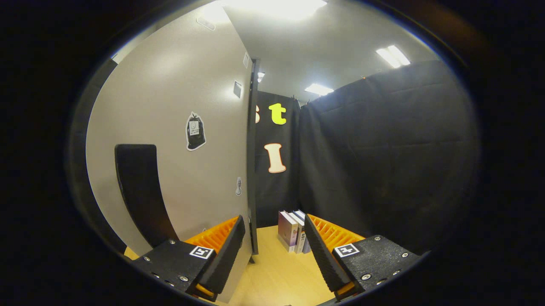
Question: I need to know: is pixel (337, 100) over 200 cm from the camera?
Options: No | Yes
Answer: No

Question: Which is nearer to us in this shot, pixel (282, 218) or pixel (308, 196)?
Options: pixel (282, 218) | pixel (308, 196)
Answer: pixel (282, 218)

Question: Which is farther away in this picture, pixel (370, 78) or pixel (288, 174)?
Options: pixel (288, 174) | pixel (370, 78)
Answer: pixel (288, 174)

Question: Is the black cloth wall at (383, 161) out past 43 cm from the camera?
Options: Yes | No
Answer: Yes

